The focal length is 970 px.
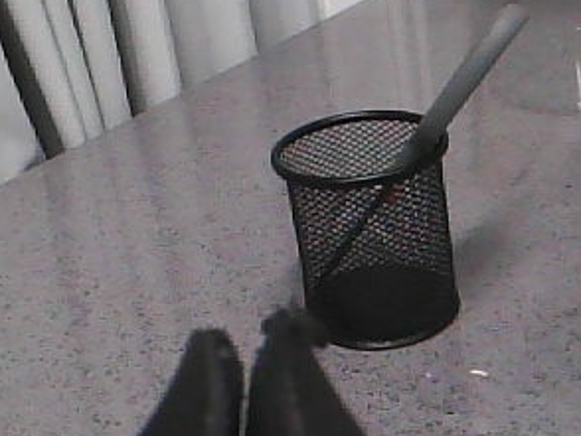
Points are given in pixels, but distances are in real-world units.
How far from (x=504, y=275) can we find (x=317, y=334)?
0.11m

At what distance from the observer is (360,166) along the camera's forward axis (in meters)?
0.50

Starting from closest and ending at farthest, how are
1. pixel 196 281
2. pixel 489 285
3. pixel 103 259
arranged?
pixel 489 285, pixel 196 281, pixel 103 259

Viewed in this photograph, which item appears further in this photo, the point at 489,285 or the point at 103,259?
the point at 103,259

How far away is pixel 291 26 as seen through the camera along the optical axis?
1.05m

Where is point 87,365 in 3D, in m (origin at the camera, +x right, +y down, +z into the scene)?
(-0.106, 0.077, 0.514)

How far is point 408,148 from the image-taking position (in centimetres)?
47.1

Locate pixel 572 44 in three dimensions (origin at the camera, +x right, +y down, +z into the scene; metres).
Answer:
(0.246, -0.152, 0.854)

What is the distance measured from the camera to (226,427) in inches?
3.60

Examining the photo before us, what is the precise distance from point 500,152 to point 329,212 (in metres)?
0.25

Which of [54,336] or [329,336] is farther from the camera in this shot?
[54,336]

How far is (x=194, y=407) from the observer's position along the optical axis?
93 mm

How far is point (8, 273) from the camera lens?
0.62 m

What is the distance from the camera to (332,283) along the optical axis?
1.593 ft

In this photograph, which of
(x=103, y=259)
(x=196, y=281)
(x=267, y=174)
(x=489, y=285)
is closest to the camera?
(x=489, y=285)

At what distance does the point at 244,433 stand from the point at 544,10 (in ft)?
3.03

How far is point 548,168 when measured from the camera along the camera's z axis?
0.65m

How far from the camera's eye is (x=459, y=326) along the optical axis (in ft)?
1.64

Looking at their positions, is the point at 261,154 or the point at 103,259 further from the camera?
the point at 261,154

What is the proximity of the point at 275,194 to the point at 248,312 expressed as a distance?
0.15 metres

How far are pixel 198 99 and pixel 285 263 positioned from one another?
327 mm

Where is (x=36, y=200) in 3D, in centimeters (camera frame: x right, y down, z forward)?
(-18.7, -1.3, 71.3)
